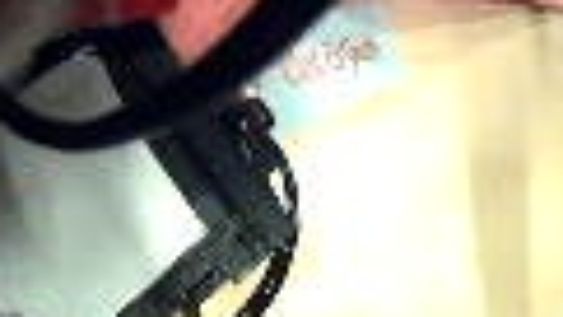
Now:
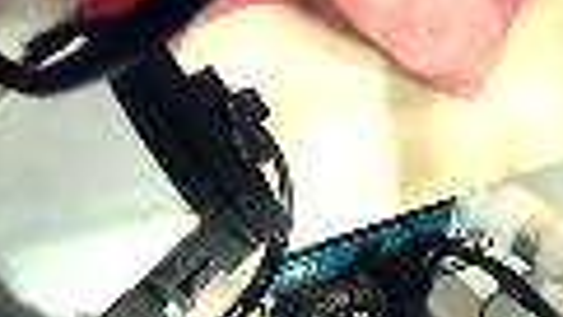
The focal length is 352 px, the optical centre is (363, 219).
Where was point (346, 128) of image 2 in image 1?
[374, 281]
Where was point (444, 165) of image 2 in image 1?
[541, 301]
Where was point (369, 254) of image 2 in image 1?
out of view
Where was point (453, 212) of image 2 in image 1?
out of view
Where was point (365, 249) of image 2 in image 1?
out of view
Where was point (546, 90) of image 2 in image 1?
out of view
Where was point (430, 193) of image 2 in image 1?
out of view
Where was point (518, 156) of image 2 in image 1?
out of view
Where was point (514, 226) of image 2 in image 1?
out of view
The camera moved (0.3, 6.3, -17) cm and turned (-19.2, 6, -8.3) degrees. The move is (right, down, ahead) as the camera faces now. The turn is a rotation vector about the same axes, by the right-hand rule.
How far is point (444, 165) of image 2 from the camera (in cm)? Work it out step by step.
Match in image 1: (541, 301)
Lens distortion: too large to triangulate
Estimated depth ~ 45.5 cm
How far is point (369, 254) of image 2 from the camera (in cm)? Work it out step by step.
Match in image 1: out of view, so can't triangulate
Estimated depth ~ 54.5 cm
